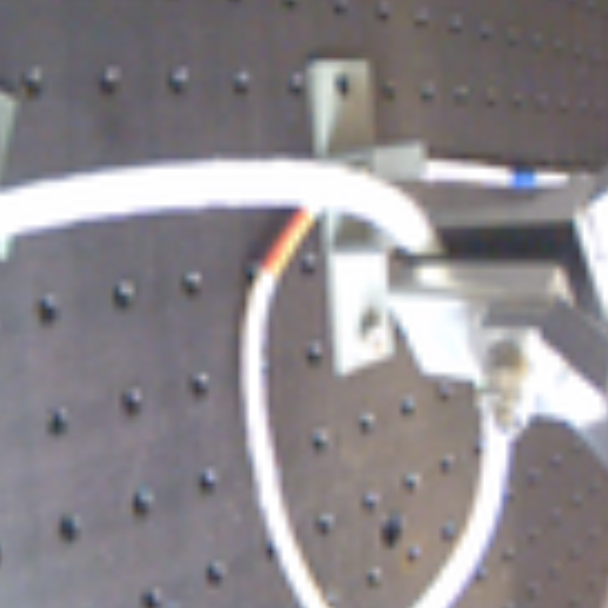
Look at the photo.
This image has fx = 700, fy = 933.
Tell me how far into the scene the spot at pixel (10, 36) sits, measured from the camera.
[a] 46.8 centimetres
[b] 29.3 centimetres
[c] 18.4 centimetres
c
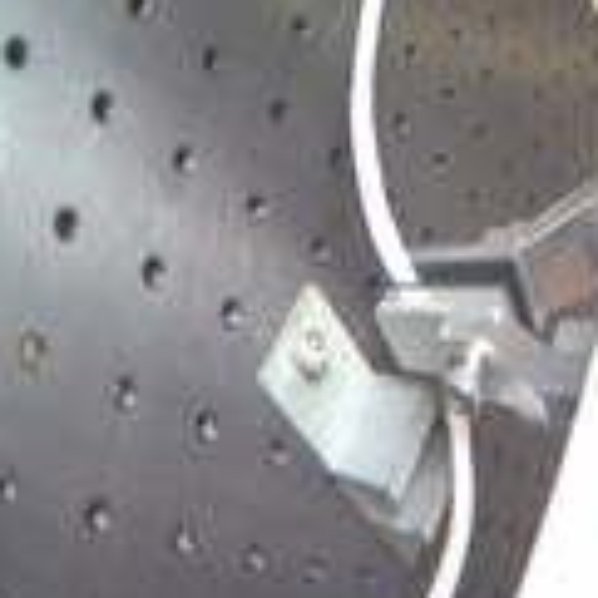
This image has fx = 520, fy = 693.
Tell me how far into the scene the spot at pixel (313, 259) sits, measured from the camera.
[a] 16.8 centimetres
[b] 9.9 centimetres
a
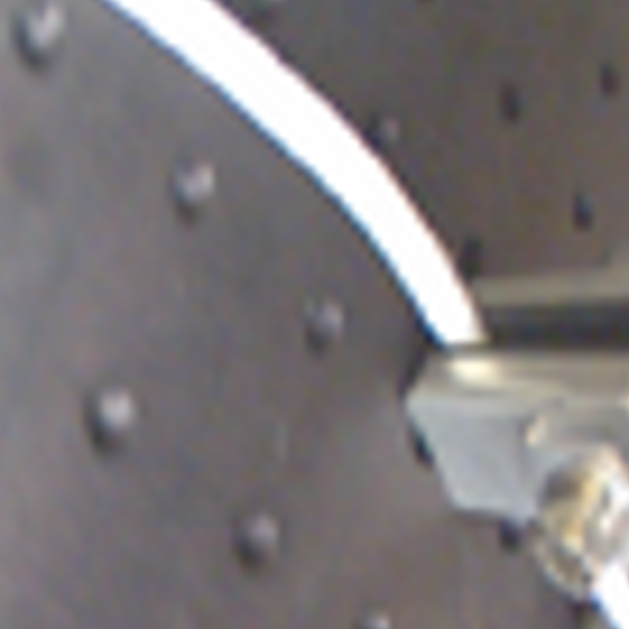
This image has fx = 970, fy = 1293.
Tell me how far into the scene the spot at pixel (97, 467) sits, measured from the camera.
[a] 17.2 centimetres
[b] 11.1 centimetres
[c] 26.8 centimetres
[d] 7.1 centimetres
b
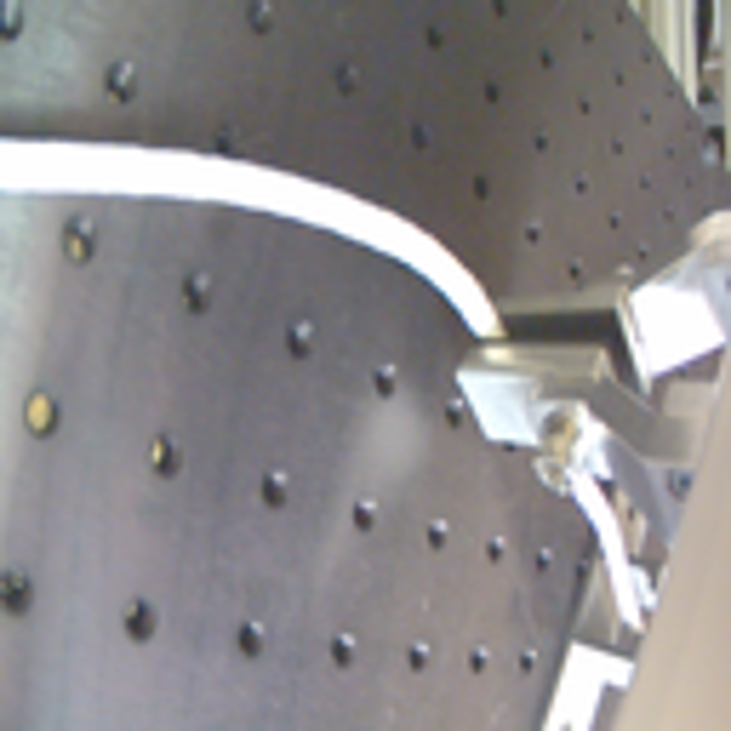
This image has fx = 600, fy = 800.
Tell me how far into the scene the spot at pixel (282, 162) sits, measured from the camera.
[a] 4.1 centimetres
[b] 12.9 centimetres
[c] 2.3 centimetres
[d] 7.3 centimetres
b
